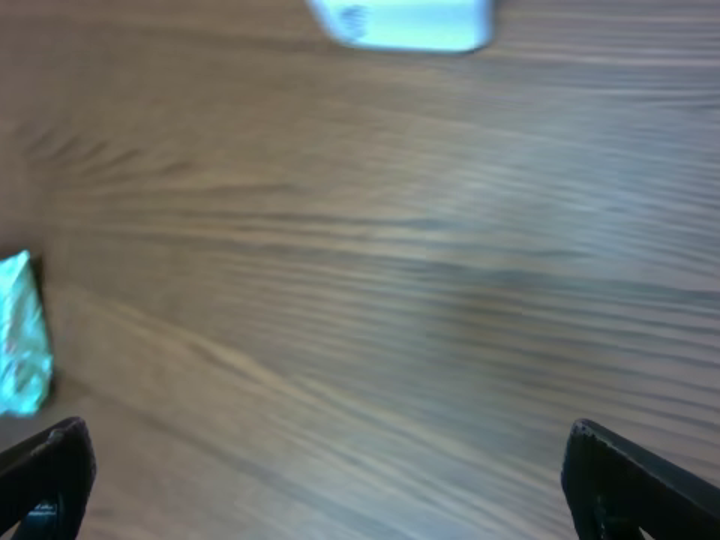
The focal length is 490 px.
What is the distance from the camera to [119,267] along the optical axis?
1.187ft

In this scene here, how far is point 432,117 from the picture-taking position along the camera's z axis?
0.939 ft

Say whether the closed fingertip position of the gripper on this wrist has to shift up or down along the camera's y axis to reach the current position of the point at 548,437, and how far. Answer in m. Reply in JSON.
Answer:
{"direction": "down", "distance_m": 0.057}

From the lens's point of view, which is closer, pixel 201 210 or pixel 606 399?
pixel 606 399

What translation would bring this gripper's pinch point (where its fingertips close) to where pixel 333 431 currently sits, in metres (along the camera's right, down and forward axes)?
(-0.010, 0.069, 0.218)

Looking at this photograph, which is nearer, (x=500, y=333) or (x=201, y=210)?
(x=500, y=333)

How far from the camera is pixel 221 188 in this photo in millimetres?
331

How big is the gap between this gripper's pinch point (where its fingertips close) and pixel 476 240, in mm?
207

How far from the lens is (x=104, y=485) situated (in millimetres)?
376

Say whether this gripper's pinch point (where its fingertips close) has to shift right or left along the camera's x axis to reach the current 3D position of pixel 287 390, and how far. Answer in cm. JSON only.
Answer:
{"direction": "left", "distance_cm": 4.2}

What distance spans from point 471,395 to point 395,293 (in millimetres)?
73

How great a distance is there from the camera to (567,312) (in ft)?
0.883

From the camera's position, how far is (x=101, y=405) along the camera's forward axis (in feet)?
1.225

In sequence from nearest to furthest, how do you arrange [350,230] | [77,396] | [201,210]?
1. [350,230]
2. [201,210]
3. [77,396]

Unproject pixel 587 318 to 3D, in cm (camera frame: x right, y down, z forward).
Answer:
(12.0, 2.6, 26.6)

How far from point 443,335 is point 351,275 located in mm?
66

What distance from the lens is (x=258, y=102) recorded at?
320 mm

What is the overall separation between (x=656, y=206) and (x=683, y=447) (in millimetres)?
122

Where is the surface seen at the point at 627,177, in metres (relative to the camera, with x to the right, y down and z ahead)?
(0.137, -0.047, 0.258)

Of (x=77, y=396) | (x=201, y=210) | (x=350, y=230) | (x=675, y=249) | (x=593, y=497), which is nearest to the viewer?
(x=593, y=497)

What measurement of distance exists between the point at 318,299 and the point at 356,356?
0.141ft

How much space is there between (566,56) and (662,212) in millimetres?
95

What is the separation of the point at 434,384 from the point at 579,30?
8.21 inches

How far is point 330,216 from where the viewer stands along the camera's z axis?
307 mm

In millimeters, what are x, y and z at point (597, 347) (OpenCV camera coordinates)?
(125, 41, 265)

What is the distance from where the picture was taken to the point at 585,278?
266mm

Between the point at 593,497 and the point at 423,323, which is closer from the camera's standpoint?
the point at 593,497
